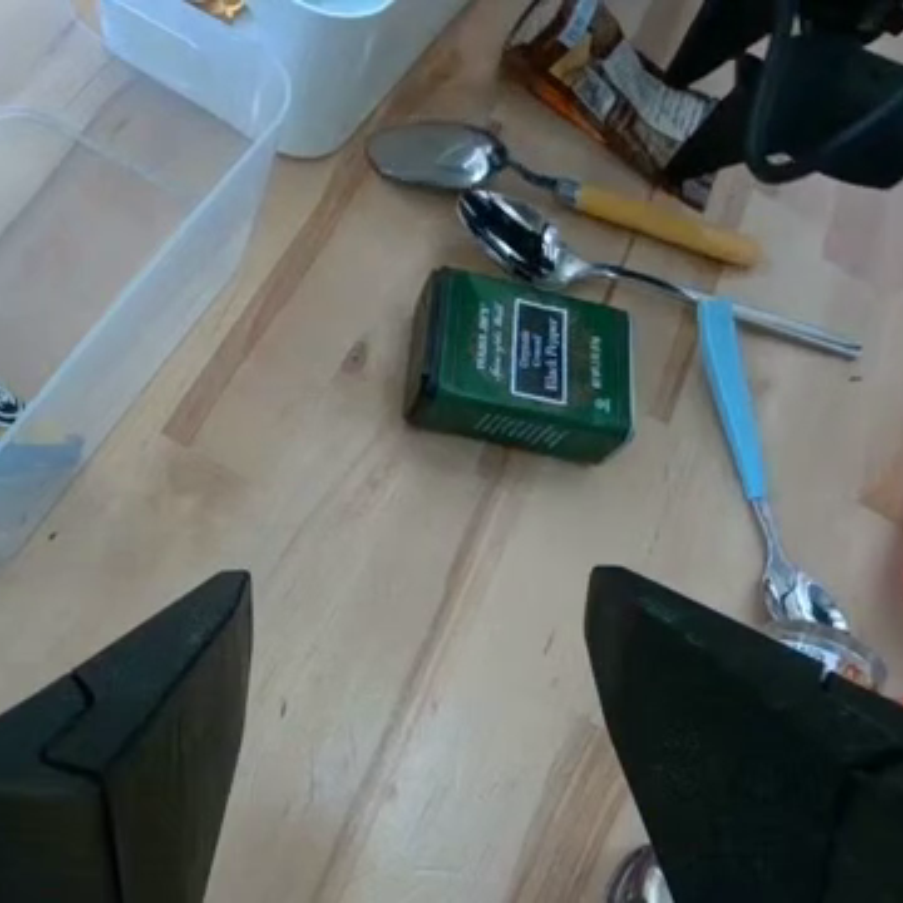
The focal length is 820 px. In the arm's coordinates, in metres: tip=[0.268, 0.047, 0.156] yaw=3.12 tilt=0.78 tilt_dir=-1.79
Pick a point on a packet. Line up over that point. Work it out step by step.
Packet: pixel (605, 89)
Going straight down, the gripper lands at: (280, 724)
Offset right in the picture ≈ 0.149 m
Offset up in the picture ≈ 0.297 m
Picture right, in the arm's axes = (cos(yaw), sin(yaw)) = (cos(3.12), sin(3.12)) = (-1.000, 0.022)
Picture up, in the arm's axes = (-sin(yaw), cos(yaw)) = (-0.022, -1.000)
Move = offset right × picture right + offset up × picture up = 0.149 × (-1.000, 0.022) + 0.297 × (-0.022, -1.000) = (-0.156, -0.294) m
Target = tip + move = (0.268, 0.047) + (-0.156, -0.294) = (0.112, -0.247) m
Length of the move = √((-0.156)² + (-0.294)²) = 0.333 m
Lined up already (within 0.02 m)? 0.333 ≥ 0.02, so no
